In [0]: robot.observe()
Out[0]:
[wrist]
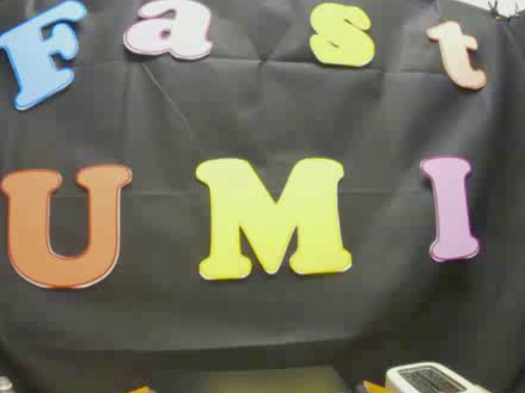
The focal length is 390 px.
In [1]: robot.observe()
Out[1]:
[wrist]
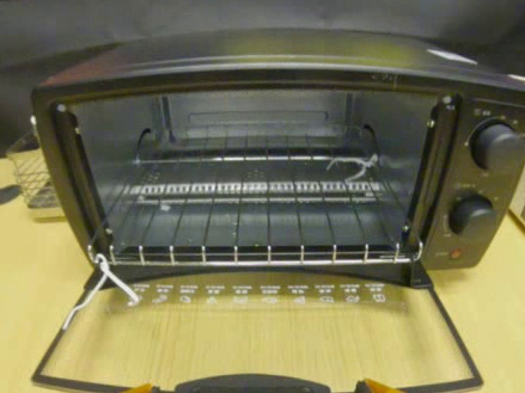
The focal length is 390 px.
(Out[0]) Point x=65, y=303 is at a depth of 74.4 cm.
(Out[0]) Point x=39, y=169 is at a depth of 81.7 cm.
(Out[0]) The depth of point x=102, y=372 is 71.3 cm.
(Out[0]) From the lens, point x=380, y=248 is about 88.5 cm away.
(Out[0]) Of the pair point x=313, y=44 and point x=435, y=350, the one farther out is point x=313, y=44.
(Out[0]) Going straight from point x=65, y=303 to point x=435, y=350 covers 89.7 cm.
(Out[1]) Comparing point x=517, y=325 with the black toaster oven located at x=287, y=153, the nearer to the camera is point x=517, y=325.
